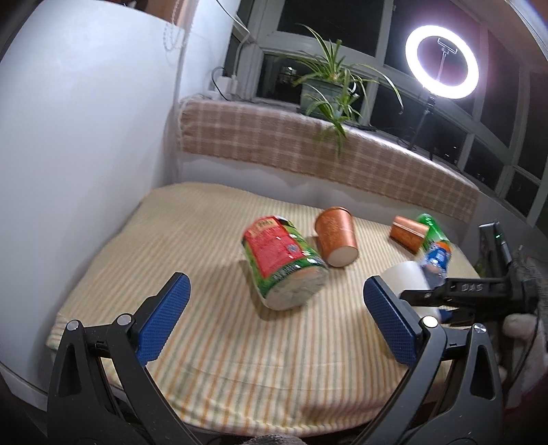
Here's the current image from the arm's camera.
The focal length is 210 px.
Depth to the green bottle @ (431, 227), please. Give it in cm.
42.7 centimetres
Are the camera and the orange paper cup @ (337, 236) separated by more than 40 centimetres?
No
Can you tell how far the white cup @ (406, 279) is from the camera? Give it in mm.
226 millimetres
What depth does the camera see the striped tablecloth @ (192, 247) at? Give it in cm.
30.1 centimetres
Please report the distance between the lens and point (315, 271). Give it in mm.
217 millimetres
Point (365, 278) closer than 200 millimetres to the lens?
No
